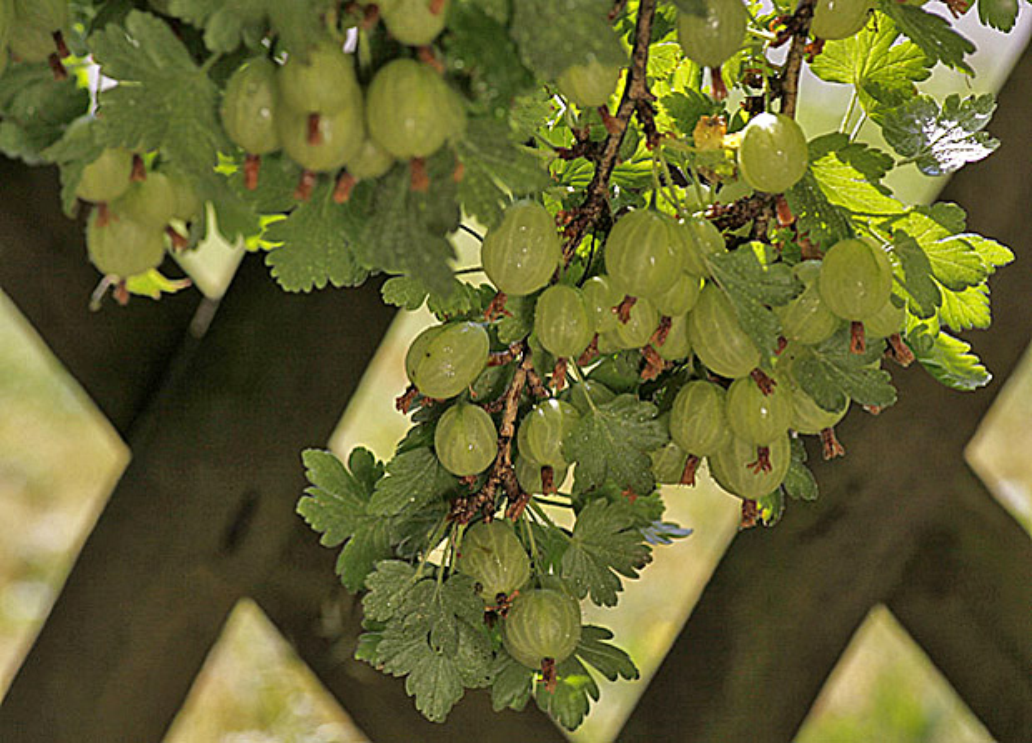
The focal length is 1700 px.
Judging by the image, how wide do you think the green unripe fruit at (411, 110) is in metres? Approx. 0.018 m.
